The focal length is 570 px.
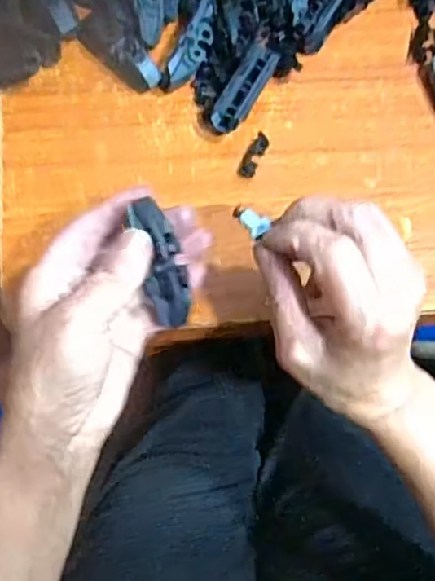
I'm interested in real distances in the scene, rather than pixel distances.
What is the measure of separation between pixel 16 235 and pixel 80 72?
0.135m

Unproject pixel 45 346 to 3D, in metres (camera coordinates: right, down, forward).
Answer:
(-0.083, 0.027, 0.268)

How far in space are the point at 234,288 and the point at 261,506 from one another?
0.205 m

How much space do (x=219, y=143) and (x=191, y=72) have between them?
2.10 inches

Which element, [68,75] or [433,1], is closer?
[68,75]

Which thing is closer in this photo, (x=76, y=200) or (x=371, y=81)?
(x=76, y=200)

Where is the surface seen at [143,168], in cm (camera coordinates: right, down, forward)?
(-5.2, -8.2, 41.5)

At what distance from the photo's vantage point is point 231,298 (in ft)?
1.266

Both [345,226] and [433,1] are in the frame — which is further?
[433,1]

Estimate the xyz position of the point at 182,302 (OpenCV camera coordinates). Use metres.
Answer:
(-0.020, 0.008, 0.320)

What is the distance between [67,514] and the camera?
288mm

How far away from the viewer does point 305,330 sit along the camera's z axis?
1.014ft

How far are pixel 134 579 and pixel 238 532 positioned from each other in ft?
0.318

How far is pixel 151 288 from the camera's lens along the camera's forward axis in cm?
31.8

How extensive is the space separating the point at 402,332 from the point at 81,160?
248 mm

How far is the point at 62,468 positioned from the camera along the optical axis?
0.914 ft

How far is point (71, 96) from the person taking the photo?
0.434 meters

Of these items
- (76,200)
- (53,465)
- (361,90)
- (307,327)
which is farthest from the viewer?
(361,90)

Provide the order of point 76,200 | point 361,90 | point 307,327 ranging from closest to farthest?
1. point 307,327
2. point 76,200
3. point 361,90

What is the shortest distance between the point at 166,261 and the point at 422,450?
0.611ft

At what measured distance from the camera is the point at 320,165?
0.429 m

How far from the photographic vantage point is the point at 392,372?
31.1cm

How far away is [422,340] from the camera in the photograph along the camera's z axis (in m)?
1.067
